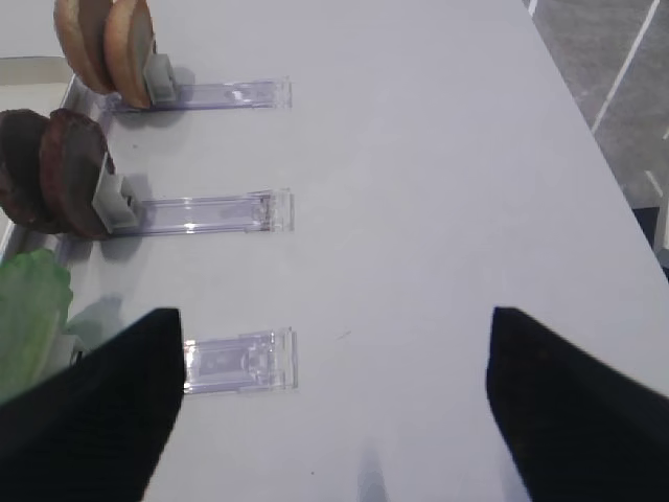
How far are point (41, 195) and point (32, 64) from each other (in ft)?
0.74

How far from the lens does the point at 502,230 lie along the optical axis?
15.71 inches

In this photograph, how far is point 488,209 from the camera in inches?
16.19

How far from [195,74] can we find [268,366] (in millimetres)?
323

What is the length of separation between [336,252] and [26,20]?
1.520 feet

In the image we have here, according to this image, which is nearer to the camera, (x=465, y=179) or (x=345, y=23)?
(x=465, y=179)

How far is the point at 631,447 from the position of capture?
68mm

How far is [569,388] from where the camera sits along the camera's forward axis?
3.37 inches

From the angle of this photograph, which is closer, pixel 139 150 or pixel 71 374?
pixel 71 374

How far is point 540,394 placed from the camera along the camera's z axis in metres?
0.10

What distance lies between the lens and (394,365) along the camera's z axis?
13.18 inches

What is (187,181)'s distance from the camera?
0.43 metres

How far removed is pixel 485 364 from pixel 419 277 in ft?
0.25

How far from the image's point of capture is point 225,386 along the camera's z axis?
32.7 cm

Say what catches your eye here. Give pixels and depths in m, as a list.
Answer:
- white table (439, 157): 0.447 m

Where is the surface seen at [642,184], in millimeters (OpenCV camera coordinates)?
(707, -116, 1193)

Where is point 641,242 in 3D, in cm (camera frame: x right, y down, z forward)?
(23.1, 0.6, 39.2)

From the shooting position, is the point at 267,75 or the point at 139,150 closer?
the point at 139,150
